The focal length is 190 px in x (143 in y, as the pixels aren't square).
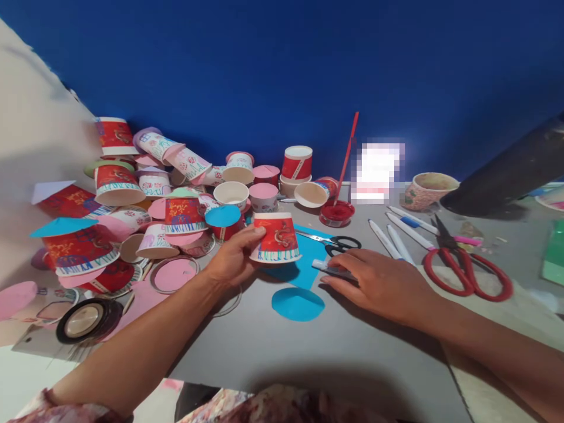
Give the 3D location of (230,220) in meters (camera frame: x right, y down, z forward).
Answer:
(-0.088, 0.021, 0.313)

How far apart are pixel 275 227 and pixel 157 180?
284mm

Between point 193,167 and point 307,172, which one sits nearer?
point 193,167

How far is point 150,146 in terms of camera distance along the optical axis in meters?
0.34

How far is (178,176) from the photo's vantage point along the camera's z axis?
41.2cm

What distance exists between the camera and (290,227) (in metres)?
0.26

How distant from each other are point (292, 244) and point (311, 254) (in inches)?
4.30

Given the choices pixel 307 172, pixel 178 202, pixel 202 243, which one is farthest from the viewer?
pixel 307 172

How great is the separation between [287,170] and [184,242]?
27.2 centimetres

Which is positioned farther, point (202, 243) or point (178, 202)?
point (202, 243)

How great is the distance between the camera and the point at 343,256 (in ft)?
0.90

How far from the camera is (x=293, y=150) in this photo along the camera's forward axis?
37.8 centimetres

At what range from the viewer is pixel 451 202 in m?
0.43

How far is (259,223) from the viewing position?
0.838ft

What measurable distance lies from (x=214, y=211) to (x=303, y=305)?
23.8 cm

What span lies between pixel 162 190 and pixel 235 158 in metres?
0.17

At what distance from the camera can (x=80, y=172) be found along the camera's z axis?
287 mm

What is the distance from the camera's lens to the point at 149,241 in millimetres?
298

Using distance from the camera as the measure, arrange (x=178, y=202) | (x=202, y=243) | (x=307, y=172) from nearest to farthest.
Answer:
(x=178, y=202)
(x=202, y=243)
(x=307, y=172)

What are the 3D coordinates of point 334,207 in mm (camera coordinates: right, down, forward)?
(107, -10, 405)

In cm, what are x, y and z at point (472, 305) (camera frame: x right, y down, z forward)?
(25.6, 16.9, 28.4)

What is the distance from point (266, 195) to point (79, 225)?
0.30 meters
